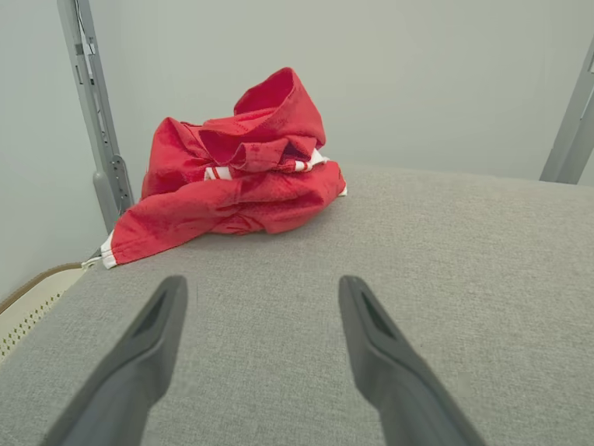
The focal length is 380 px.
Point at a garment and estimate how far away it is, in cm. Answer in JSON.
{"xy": [241, 178], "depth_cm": 32.5}
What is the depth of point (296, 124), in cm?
33.4
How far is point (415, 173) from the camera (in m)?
0.503
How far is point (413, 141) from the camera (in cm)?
78.4
